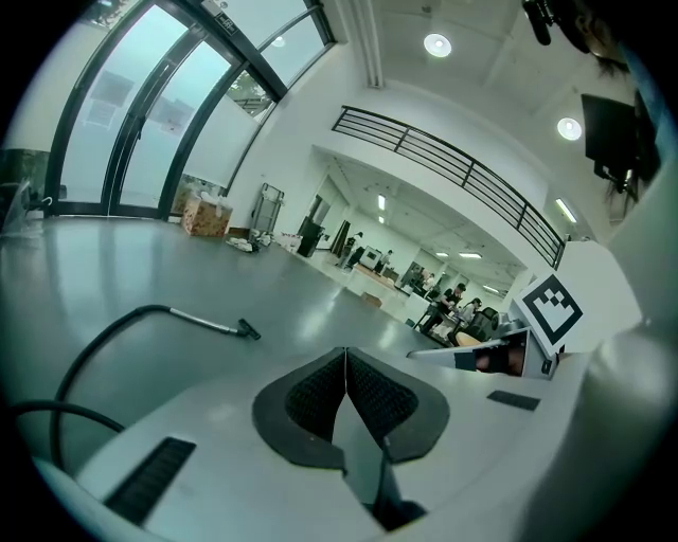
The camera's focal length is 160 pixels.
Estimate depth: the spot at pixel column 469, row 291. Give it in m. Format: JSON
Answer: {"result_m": 6.40}
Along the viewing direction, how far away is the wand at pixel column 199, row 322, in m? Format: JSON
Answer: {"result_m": 0.81}
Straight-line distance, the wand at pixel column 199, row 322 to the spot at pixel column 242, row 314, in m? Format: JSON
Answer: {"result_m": 0.34}
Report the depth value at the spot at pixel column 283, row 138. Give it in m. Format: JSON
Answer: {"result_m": 2.21}
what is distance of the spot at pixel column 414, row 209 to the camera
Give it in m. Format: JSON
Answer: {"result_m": 4.05}
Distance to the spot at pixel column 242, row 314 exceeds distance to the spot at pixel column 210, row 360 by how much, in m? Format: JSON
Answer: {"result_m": 0.45}
